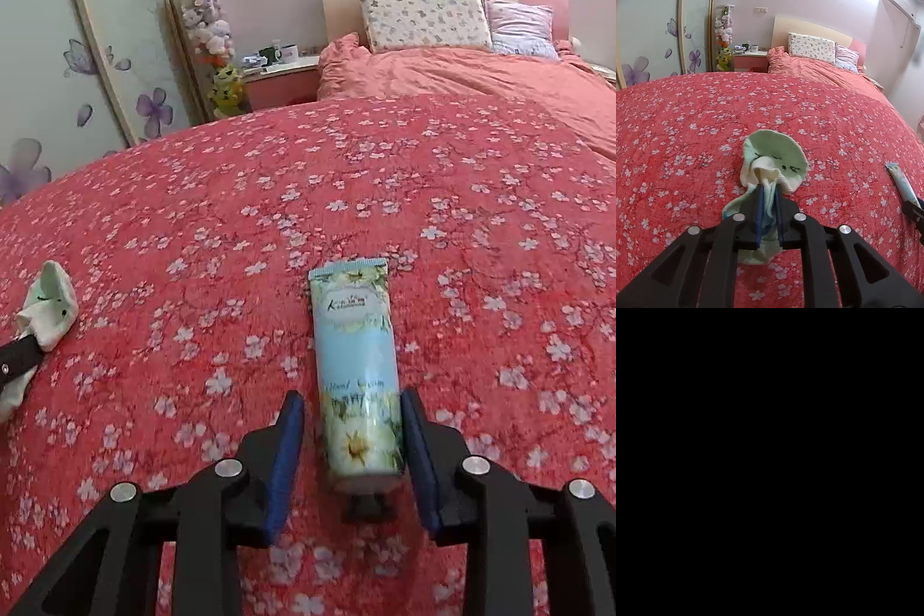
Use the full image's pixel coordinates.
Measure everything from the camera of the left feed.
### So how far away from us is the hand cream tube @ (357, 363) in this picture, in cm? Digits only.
11

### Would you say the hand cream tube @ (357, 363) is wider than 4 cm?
no

